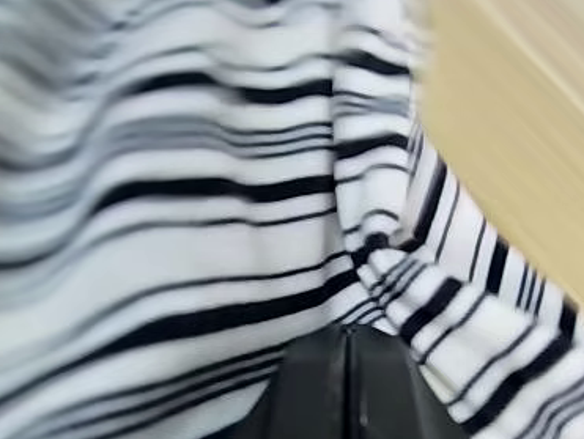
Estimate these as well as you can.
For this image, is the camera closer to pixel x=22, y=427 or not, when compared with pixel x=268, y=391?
No.

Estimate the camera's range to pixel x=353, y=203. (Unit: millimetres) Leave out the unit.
117

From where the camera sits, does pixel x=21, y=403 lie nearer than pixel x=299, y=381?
No.

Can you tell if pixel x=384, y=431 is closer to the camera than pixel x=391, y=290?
Yes.

